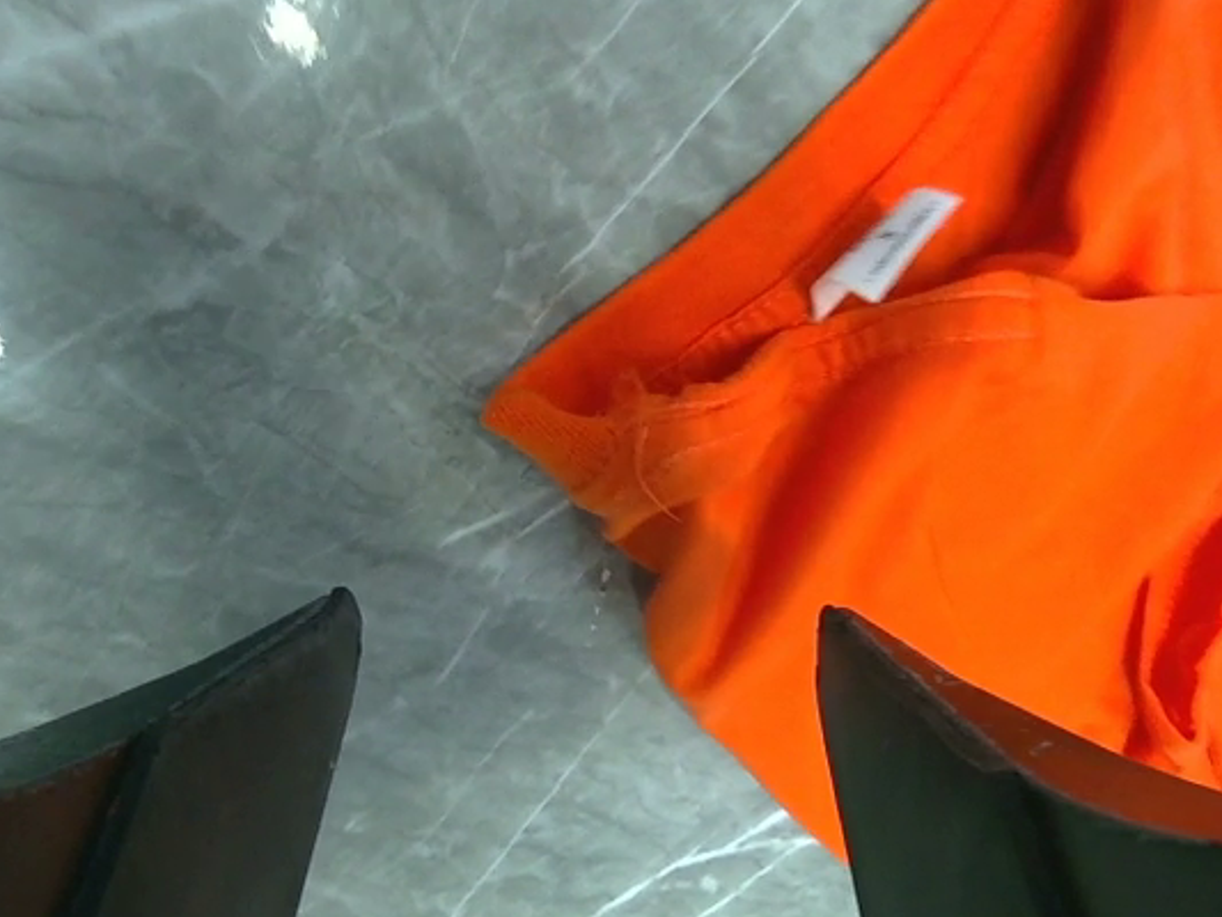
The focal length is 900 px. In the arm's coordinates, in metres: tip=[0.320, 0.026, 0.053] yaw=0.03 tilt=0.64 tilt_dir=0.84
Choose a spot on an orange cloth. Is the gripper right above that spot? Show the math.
Orange cloth: at (1069, 461)
Going straight down, the gripper lands at: (498, 521)
Error right in the picture ≈ 0.138 m
Error up in the picture ≈ -0.001 m
Picture right, in the arm's axes = (cos(yaw), sin(yaw)) = (cos(0.03), sin(0.03)) = (1.000, 0.030)
Picture up, in the arm's axes = (-sin(yaw), cos(yaw)) = (-0.030, 1.000)
Move = error right × picture right + error up × picture up = 0.138 × (1.000, 0.030) + (-0.001) × (-0.030, 1.000) = (0.138, 0.003) m
New position = tip + move = (0.320, 0.026) + (0.138, 0.003) = (0.458, 0.029) m
Length of the move = √(0.138² + 0.003²) = 0.138 m
Lined up (within 0.02 m)? 0.138 ≥ 0.02, so no
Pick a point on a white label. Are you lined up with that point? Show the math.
White label: at (876, 262)
Going straight down, the gripper lands at: (498, 521)
Error right in the picture ≈ 0.073 m
Error up in the picture ≈ 0.051 m
Picture right, in the arm's axes = (cos(yaw), sin(yaw)) = (cos(0.03), sin(0.03)) = (1.000, 0.030)
Picture up, in the arm's axes = (-sin(yaw), cos(yaw)) = (-0.030, 1.000)
Move = error right × picture right + error up × picture up = 0.073 × (1.000, 0.030) + 0.051 × (-0.030, 1.000) = (0.071, 0.053) m
New position = tip + move = (0.320, 0.026) + (0.071, 0.053) = (0.391, 0.079) m
Length of the move = √(0.071² + 0.053²) = 0.089 m
Lined up (within 0.02 m)? 0.089 ≥ 0.02, so no
